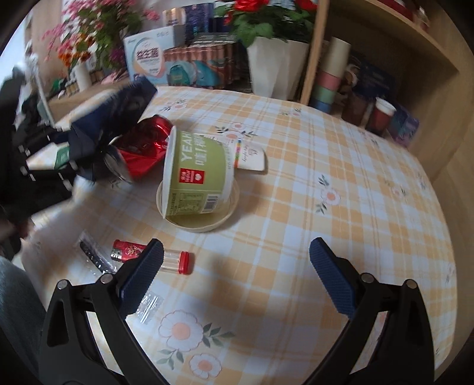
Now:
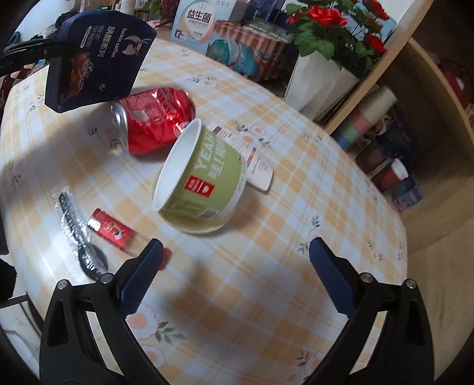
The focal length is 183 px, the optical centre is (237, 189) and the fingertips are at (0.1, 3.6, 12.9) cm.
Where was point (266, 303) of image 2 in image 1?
[304, 271]
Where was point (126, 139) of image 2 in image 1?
[126, 170]
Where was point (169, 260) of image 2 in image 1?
[194, 262]
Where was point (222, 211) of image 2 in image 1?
[222, 193]
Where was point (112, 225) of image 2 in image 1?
[132, 248]
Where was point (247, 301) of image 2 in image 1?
[284, 276]
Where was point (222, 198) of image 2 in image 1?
[216, 180]
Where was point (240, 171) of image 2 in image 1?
[224, 152]
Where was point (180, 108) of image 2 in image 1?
[160, 129]
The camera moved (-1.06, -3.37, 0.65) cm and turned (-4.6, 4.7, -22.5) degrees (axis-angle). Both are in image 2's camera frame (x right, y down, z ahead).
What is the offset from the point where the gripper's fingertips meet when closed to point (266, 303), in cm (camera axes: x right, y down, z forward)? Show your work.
Match in image 1: (304, 271)
Lens distortion: too large to triangulate
Depth ≈ 16.3 cm
Right of the camera ≈ 3.0 cm
Down from the camera ≈ 11.9 cm
From the fingertips = (right, down, depth) − fingertips = (3.0, 11.9, 16.3) − (0.1, 3.6, 12.9) = (2.9, 8.3, 3.4) cm
Between the fingers? no
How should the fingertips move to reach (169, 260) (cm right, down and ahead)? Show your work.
Match in image 1: (194, 262)
Lens distortion: too large to triangulate
Depth ≈ 15.4 cm
Right of the camera ≈ -6.4 cm
Down from the camera ≈ 6.6 cm
From the fingertips = (right, down, depth) − fingertips = (-6.4, 6.6, 15.4) − (0.1, 3.6, 12.9) = (-6.5, 3.0, 2.5) cm
Between the fingers? no
